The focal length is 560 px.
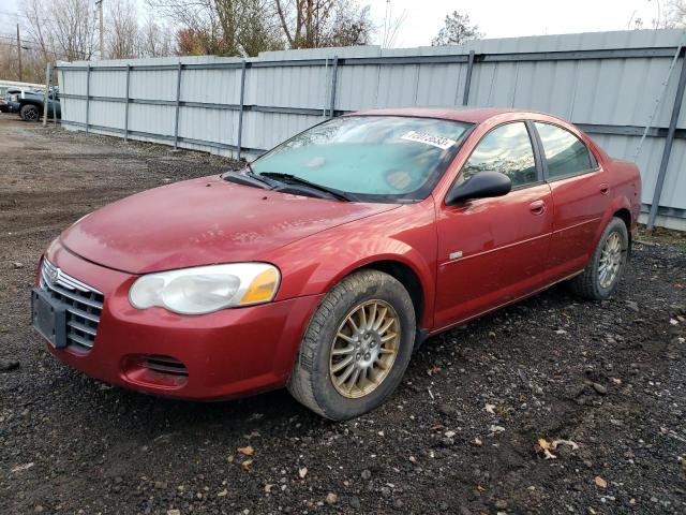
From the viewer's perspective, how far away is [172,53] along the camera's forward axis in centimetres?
3753

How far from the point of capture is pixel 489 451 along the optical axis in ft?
8.49

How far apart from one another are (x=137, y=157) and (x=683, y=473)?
48.0 feet

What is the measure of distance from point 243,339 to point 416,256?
3.36 feet

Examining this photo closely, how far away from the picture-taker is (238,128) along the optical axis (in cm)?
1371

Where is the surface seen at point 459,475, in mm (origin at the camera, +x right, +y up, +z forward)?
(496, -930, 2404)

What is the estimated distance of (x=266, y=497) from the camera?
7.26 feet

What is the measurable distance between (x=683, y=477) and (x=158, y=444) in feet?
7.58

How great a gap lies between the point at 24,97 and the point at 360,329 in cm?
3064

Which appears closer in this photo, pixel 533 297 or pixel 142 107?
pixel 533 297

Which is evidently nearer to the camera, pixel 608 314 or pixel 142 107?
pixel 608 314

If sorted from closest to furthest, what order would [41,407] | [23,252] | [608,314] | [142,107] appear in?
1. [41,407]
2. [608,314]
3. [23,252]
4. [142,107]

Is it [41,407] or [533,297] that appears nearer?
[41,407]

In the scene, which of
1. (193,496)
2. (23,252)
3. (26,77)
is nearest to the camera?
(193,496)

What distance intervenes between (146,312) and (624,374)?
280 cm

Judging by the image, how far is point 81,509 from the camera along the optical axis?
6.95 feet

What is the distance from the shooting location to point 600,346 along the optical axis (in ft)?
12.6

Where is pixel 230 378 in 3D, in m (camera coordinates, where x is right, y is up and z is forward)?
(-0.46, -0.50, 2.32)

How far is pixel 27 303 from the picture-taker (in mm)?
4117

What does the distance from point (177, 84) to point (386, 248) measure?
1497 centimetres

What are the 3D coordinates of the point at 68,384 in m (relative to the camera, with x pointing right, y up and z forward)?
(-1.46, -0.67, 2.99)

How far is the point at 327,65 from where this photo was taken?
11211 millimetres

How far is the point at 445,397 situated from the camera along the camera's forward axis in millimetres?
3041
